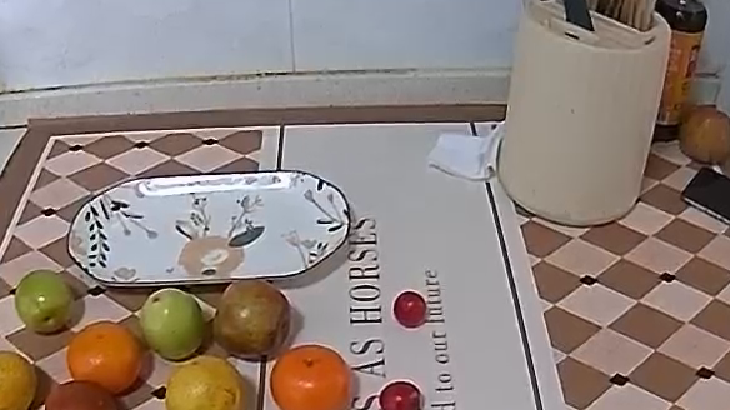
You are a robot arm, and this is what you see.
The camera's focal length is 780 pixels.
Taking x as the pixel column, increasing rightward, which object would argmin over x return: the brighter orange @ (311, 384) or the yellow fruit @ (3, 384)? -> The yellow fruit
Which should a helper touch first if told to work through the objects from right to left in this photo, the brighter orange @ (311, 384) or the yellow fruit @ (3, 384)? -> The brighter orange
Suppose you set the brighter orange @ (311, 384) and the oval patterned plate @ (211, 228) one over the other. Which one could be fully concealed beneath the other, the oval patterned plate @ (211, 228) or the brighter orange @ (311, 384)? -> The brighter orange
